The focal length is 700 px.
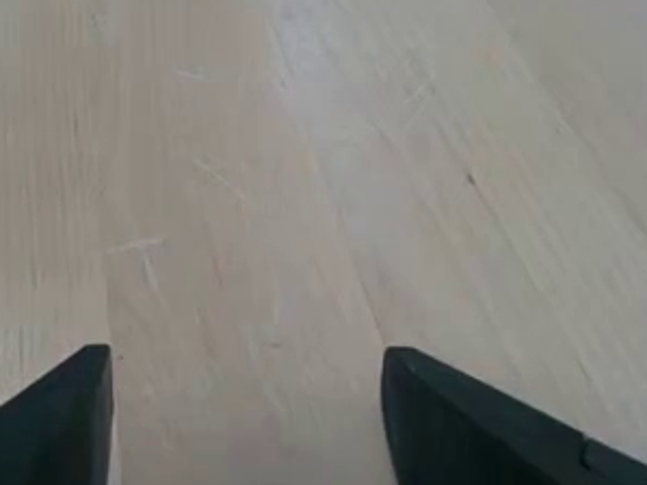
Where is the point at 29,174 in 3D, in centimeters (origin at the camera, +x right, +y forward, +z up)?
(-6.4, 14.4, 1.5)

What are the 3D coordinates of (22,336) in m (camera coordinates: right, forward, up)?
(-0.055, 0.121, -0.017)

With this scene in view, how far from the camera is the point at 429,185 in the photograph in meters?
0.132

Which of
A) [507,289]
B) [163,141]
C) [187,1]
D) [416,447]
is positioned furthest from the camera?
[187,1]

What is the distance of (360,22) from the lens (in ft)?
0.523

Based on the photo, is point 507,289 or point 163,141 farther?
point 163,141

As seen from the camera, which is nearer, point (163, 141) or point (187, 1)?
point (163, 141)

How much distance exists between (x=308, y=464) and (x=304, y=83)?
81mm

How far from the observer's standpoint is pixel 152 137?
0.146 metres

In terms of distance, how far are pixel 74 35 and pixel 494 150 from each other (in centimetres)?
10.4

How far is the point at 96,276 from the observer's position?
12.7cm

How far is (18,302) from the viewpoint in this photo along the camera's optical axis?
12.5 cm

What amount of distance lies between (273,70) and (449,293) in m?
0.065

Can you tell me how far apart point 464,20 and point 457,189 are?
4.5 cm

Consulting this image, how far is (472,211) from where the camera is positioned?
128 mm

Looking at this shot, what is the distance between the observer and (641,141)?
13.4 centimetres

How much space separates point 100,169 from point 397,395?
78mm

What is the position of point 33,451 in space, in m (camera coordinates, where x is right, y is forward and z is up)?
(-0.029, 0.066, -0.021)

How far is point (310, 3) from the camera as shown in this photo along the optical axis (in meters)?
0.165

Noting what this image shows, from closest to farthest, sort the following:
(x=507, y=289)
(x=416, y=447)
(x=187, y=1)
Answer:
(x=416, y=447)
(x=507, y=289)
(x=187, y=1)

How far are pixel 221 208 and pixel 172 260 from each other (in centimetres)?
1.4

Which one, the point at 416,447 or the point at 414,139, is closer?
the point at 416,447

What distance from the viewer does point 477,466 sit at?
83 millimetres
